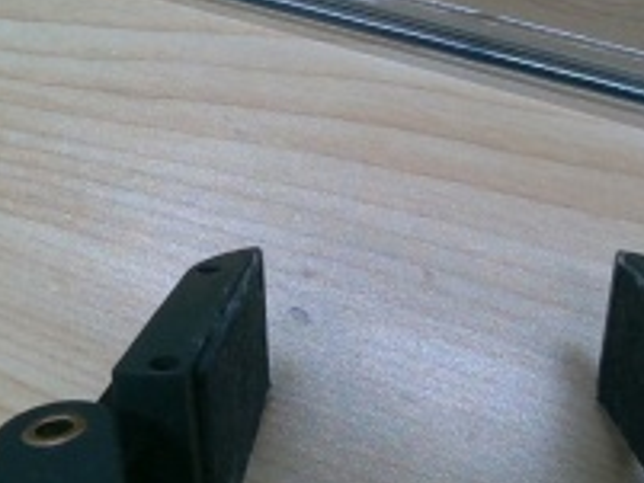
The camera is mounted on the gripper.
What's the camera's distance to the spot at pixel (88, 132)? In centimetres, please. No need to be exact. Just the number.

14

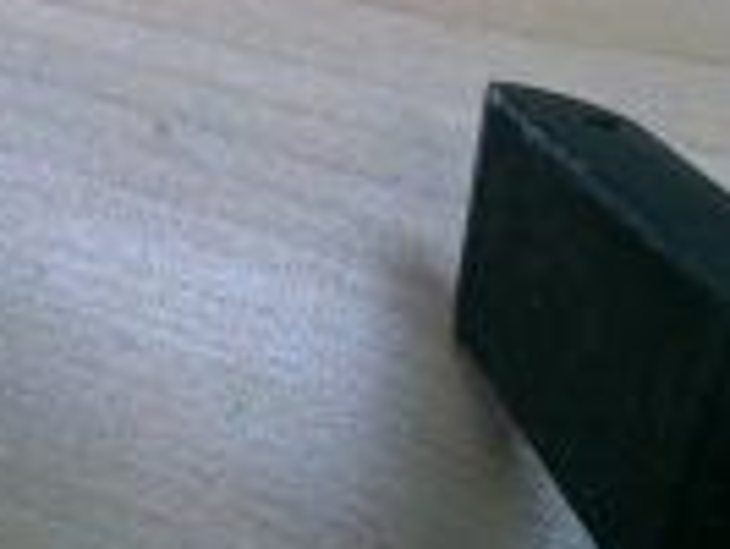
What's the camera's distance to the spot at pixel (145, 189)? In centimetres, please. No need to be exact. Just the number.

11

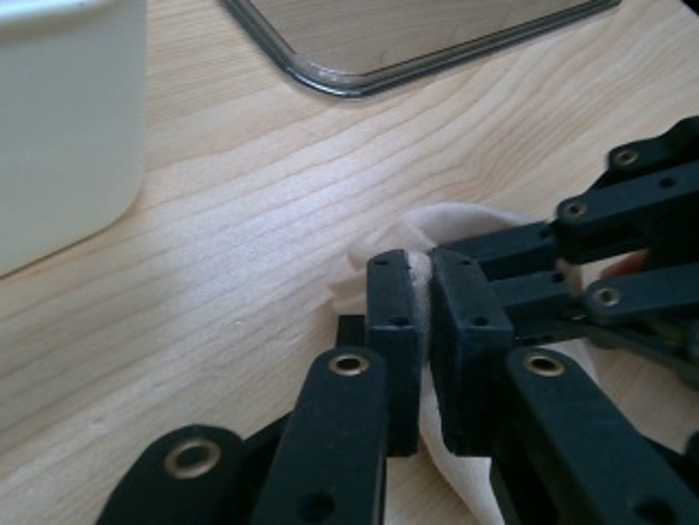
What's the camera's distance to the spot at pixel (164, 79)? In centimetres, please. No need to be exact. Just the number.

17

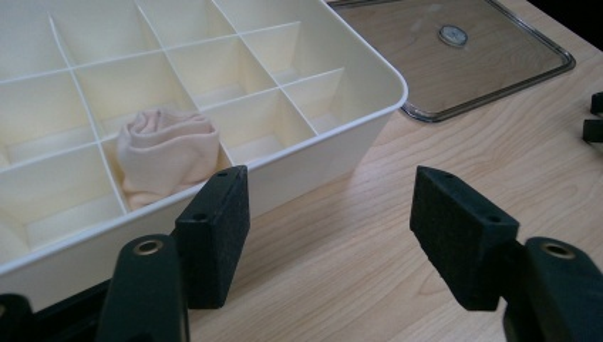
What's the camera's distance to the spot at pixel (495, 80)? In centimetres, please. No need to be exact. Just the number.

35

